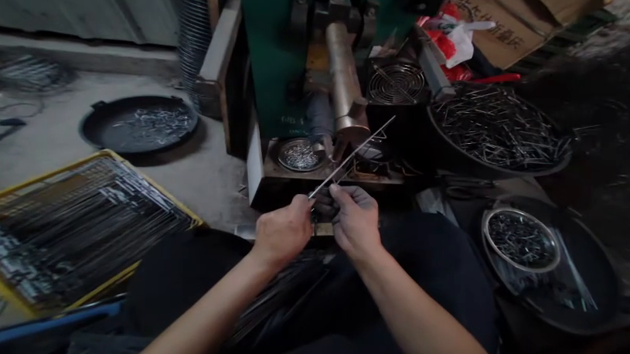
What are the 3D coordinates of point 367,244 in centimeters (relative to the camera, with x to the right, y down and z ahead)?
(7.1, 11.4, 33.9)

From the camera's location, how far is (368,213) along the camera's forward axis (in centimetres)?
35.4

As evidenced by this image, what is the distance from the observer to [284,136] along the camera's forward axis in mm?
975

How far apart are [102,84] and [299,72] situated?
1158mm

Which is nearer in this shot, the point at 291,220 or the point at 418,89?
the point at 291,220

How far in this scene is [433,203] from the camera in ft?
2.730

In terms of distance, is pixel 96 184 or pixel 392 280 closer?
pixel 392 280

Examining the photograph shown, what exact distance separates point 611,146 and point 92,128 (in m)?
2.432

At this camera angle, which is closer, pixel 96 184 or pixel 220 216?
pixel 96 184

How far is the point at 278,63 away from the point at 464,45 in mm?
489

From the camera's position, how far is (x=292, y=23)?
0.393 m

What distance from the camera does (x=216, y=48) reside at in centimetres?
35.8

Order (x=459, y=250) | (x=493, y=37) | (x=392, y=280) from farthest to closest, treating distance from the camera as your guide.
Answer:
(x=493, y=37) → (x=459, y=250) → (x=392, y=280)

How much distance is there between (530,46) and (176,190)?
162.5 centimetres

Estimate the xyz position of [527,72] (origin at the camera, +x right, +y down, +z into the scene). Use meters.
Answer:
(1.226, -0.781, 1.125)

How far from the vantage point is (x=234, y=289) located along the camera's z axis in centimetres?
34.1

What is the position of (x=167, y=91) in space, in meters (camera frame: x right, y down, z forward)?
(-0.659, -0.508, 1.113)

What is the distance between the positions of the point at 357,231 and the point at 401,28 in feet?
1.731

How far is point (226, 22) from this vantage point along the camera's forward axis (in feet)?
1.244

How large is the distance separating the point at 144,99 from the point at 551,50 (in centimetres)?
206.1

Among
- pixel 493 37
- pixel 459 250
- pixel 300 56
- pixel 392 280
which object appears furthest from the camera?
pixel 493 37

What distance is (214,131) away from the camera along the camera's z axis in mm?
1171

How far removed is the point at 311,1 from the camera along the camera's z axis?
0.361m
